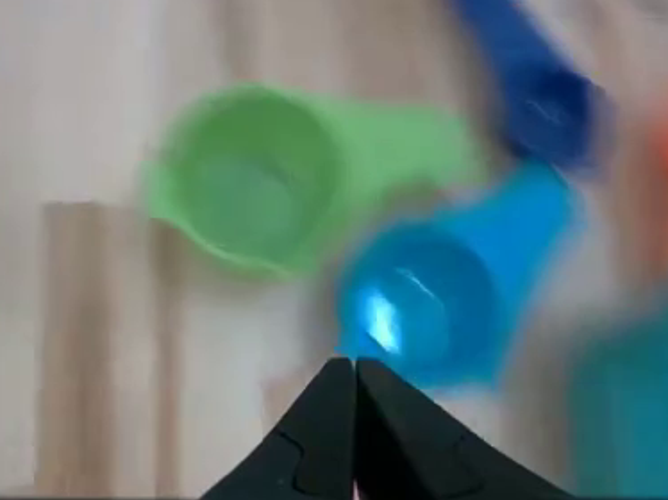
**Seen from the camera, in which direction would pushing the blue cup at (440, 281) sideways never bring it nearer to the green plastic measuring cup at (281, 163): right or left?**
right

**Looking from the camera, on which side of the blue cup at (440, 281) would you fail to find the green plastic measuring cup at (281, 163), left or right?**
right

